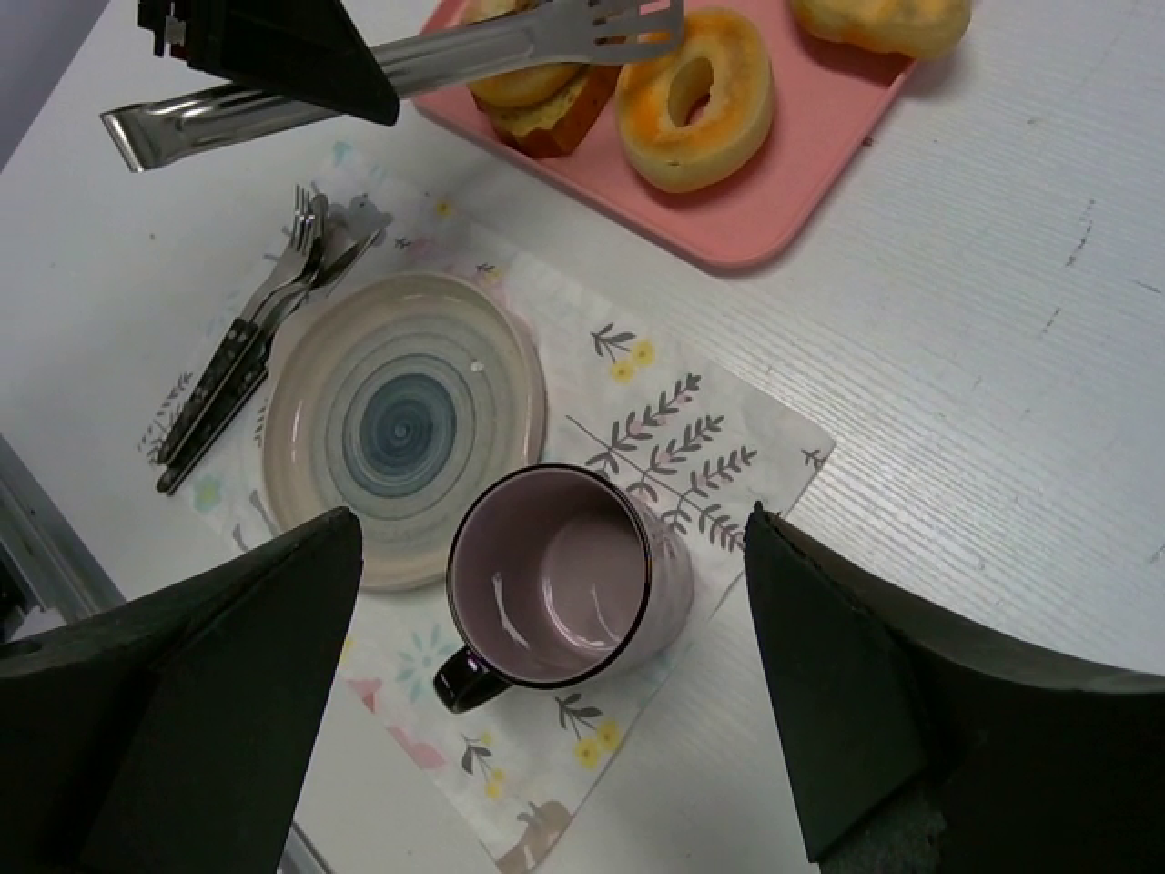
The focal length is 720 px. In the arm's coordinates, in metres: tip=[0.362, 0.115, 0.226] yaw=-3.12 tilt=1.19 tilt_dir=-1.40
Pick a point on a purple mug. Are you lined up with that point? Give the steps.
Purple mug: at (565, 576)
Going straight down, the gripper lands at: (728, 597)
Error right in the image ≈ -0.081 m
Error up in the image ≈ 0.012 m
Image right, in the arm's axes = (cos(yaw), sin(yaw)) = (cos(-3.12), sin(-3.12)) = (-1.000, -0.022)
Image up, in the arm's axes = (-sin(yaw), cos(yaw)) = (0.022, -1.000)
Move = error right · image right + error up · image up = -0.081 · (-1.000, -0.022) + 0.012 · (0.022, -1.000) = (0.081, -0.010) m
Target = tip + move = (0.362, 0.115) + (0.081, -0.010) = (0.443, 0.105) m
Length of the move = √(0.081² + (-0.010)²) = 0.082 m
Lined up (within 0.02 m)? 0.082 ≥ 0.02, so no
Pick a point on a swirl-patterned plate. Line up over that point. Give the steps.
Swirl-patterned plate: at (293, 483)
Going straight down, the gripper lands at: (728, 597)
Error right in the image ≈ -0.262 m
Error up in the image ≈ 0.073 m
Image right, in the arm's axes = (cos(yaw), sin(yaw)) = (cos(-3.12), sin(-3.12)) = (-1.000, -0.022)
Image up, in the arm's axes = (-sin(yaw), cos(yaw)) = (0.022, -1.000)
Move = error right · image right + error up · image up = -0.262 · (-1.000, -0.022) + 0.073 · (0.022, -1.000) = (0.264, -0.067) m
Target = tip + move = (0.362, 0.115) + (0.264, -0.067) = (0.626, 0.048) m
Length of the move = √(0.264² + (-0.067)²) = 0.272 m
Lined up to begin with (within 0.02 m)? 0.272 ≥ 0.02, so no
